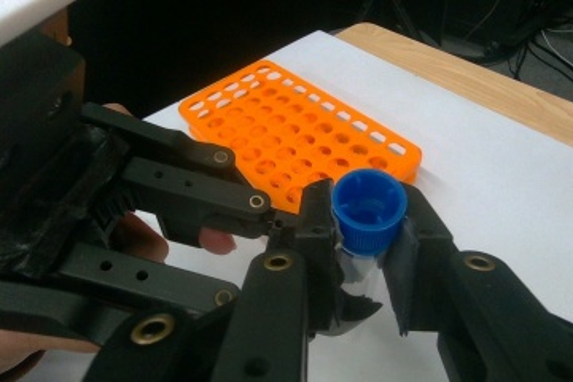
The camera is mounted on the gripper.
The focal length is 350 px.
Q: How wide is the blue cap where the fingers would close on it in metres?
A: 0.017
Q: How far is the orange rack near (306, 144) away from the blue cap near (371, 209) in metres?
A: 0.236
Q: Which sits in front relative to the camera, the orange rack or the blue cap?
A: blue cap
